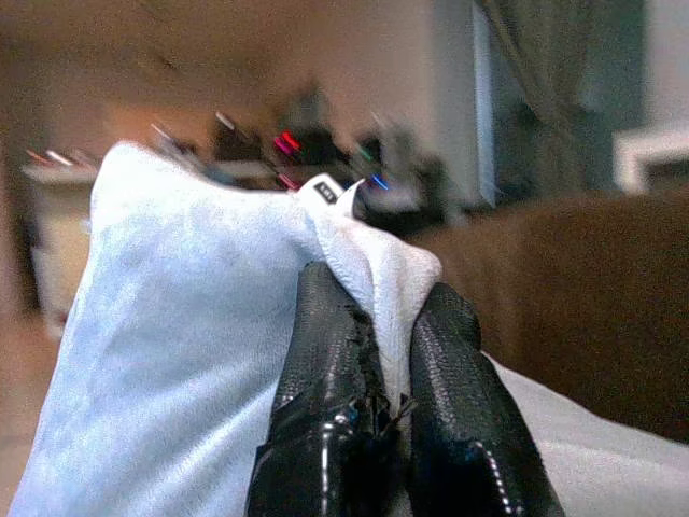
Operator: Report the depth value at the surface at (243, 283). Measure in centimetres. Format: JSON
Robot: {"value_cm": 10.7}
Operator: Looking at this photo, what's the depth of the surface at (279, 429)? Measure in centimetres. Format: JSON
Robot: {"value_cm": 5.9}
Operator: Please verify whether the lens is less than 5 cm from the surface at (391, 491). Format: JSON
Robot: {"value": false}
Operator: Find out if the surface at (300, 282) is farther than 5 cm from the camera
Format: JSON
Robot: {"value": true}
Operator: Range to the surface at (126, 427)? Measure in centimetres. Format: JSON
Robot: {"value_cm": 10.5}
